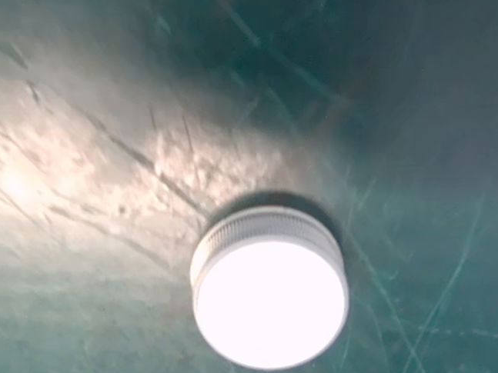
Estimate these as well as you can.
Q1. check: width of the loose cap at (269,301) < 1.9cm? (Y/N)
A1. N

